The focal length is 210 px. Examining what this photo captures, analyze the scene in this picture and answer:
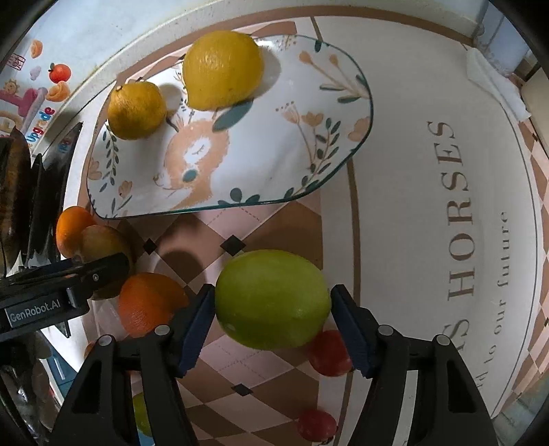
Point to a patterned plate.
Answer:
[261, 151]

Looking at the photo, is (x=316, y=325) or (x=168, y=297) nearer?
(x=316, y=325)

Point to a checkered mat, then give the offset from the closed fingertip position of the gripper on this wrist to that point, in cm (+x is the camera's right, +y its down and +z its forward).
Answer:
[429,206], offset (10.9, -5.5, -1.0)

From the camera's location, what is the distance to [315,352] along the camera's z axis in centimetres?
11.3

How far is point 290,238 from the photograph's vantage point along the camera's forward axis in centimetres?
14.0

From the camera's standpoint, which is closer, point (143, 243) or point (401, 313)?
point (401, 313)

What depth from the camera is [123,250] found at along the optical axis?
0.483ft

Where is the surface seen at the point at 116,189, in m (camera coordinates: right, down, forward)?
(-0.159, -0.045, 0.170)

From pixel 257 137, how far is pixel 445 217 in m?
0.15

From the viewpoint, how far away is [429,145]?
12.1 centimetres

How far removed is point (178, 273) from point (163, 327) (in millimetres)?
91

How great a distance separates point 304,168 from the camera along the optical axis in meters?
0.12

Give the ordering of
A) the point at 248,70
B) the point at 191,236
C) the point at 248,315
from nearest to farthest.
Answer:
the point at 248,315 < the point at 248,70 < the point at 191,236

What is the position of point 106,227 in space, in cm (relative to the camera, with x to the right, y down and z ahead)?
(-14.6, -0.5, 14.4)

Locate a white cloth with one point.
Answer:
(494, 86)

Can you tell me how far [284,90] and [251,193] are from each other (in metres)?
0.09

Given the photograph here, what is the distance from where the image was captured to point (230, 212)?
0.15 metres

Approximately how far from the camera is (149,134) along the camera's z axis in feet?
0.56

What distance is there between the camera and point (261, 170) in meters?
0.14

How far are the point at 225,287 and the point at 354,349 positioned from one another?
0.06m
